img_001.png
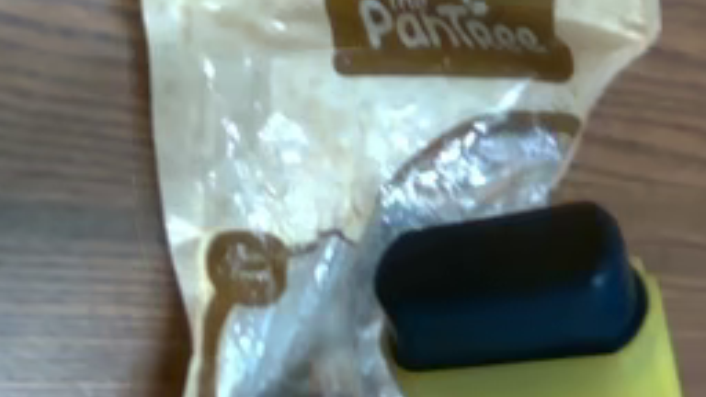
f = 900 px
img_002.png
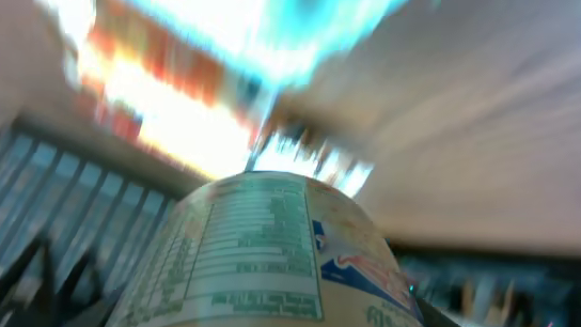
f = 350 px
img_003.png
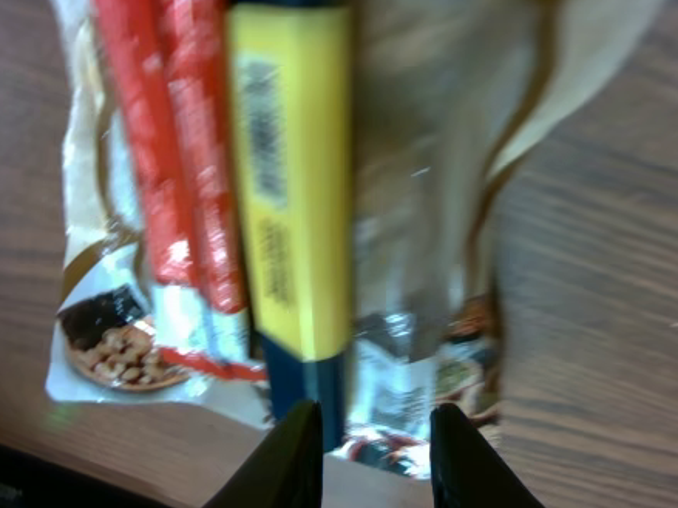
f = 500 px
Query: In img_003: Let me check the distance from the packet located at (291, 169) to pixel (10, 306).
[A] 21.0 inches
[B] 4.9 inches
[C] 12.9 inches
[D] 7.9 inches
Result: D
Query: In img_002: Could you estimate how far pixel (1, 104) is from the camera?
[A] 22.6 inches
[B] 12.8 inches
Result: A
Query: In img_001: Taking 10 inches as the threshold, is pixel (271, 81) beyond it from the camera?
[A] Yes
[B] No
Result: B
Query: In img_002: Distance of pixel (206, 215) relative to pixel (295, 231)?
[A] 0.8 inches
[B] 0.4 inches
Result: A
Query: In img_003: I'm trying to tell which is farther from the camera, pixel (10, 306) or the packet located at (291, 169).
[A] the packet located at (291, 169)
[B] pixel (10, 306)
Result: B
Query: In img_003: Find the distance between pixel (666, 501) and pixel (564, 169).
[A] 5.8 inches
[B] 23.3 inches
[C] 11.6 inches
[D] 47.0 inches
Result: A
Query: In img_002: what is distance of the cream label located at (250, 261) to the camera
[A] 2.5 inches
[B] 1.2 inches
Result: A
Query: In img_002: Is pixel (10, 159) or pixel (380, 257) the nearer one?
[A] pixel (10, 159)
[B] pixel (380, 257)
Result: B
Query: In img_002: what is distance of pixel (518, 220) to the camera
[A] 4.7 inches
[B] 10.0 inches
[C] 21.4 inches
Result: B
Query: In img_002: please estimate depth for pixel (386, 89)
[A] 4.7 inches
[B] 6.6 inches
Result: B
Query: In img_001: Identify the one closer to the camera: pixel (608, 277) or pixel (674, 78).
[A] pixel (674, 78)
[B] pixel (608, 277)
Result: B
